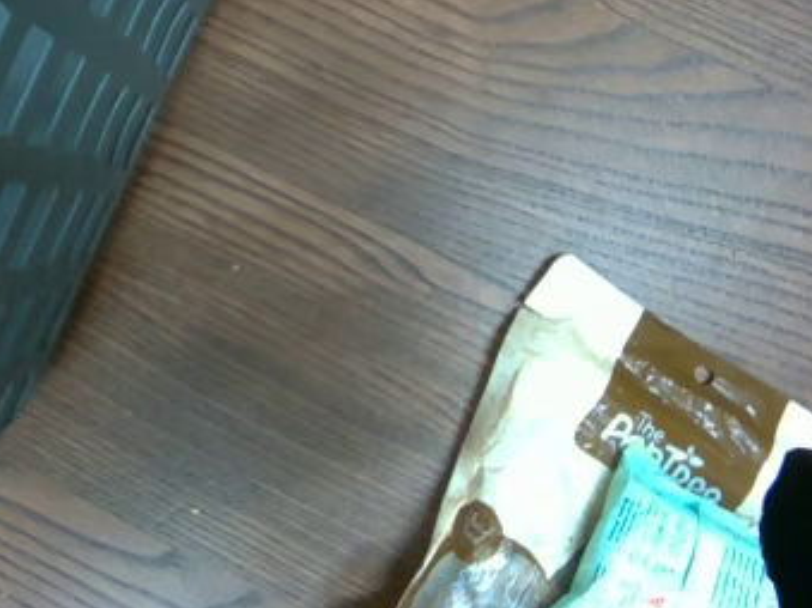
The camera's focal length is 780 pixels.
1. What forward advance puts the fingertips level with the snack bag near [607, 386]? No need to be exact. Spell it out.
Eighteen centimetres
2. What lateral offset do the fingertips have to make up to be aligned with the snack bag near [607, 386]? No need to be exact. Spell it out.
Ten centimetres right
